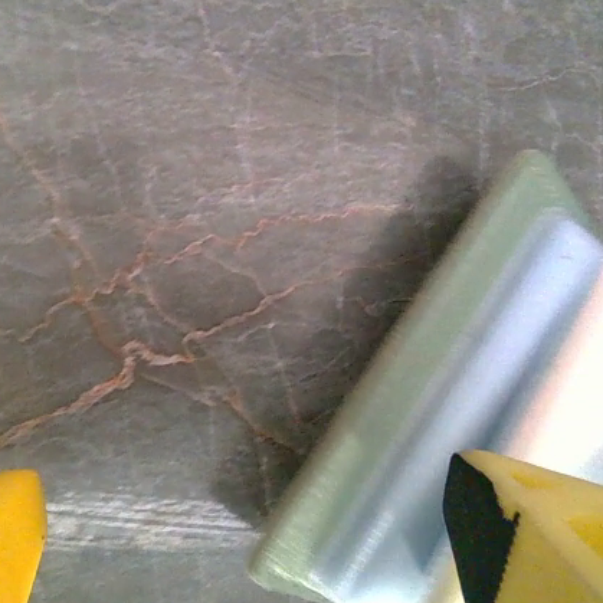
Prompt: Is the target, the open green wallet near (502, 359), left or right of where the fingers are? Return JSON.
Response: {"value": "right"}

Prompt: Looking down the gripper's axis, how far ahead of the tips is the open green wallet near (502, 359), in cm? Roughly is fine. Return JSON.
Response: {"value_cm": 3}

